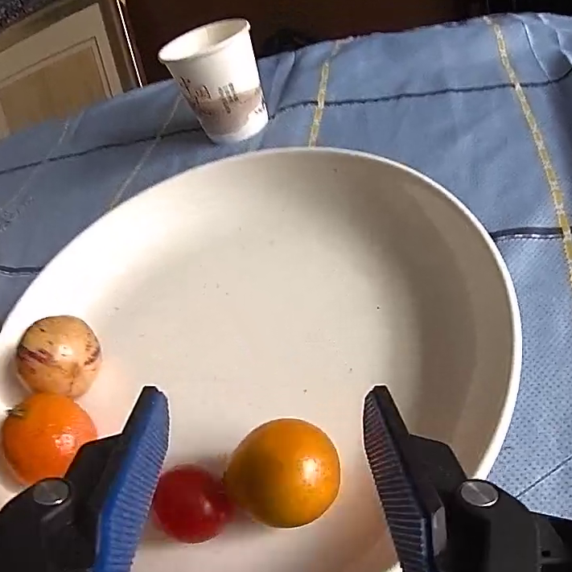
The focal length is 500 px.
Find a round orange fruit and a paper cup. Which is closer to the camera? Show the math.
Round orange fruit: at (281, 473), depth: about 14.5 cm
Paper cup: at (219, 79), depth: about 34.2 cm
Compare the depths: 14.5 < 34.2
Closer to the camera: round orange fruit
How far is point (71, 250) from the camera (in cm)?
28.2
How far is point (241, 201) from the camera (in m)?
0.289
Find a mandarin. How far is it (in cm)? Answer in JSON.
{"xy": [47, 436], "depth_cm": 18.1}
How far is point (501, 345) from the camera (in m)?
0.160
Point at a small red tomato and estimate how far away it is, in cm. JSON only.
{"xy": [192, 501], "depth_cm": 15.5}
